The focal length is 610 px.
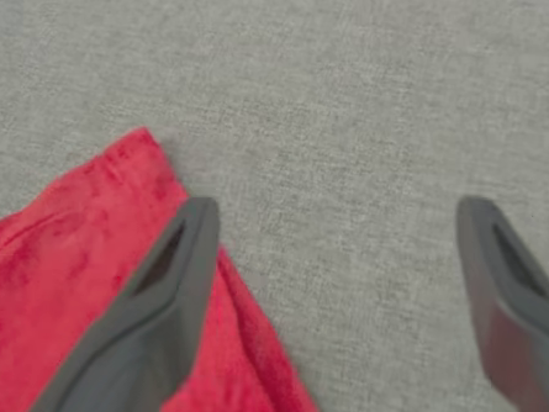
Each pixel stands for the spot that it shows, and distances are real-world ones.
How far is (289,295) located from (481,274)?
10.3 cm

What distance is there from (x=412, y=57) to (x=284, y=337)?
123 millimetres

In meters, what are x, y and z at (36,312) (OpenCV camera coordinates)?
(-0.074, 0.033, 0.195)

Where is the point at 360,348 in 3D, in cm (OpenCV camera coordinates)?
(2.5, 4.1, 17.3)

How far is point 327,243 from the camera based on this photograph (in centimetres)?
19.2

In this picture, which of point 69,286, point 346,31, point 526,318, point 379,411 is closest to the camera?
point 526,318

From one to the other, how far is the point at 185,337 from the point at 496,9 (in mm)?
215

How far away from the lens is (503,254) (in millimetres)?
87

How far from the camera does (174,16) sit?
26.6 centimetres

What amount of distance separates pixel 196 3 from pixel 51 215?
0.386 feet

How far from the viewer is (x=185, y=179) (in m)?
0.214

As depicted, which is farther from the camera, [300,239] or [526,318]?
[300,239]

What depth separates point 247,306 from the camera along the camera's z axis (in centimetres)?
18.3

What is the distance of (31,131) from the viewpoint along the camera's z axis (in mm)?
239

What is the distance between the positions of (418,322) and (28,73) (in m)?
0.190

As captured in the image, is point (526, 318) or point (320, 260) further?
point (320, 260)

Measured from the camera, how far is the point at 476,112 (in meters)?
0.212

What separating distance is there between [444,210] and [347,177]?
35 mm

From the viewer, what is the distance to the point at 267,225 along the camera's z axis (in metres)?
0.199

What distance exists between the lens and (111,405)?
7.1 centimetres

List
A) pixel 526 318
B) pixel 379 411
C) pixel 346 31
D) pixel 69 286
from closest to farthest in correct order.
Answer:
1. pixel 526 318
2. pixel 379 411
3. pixel 69 286
4. pixel 346 31

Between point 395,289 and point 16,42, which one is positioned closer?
point 395,289

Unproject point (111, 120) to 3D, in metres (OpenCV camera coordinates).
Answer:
(-0.062, -0.033, 0.235)
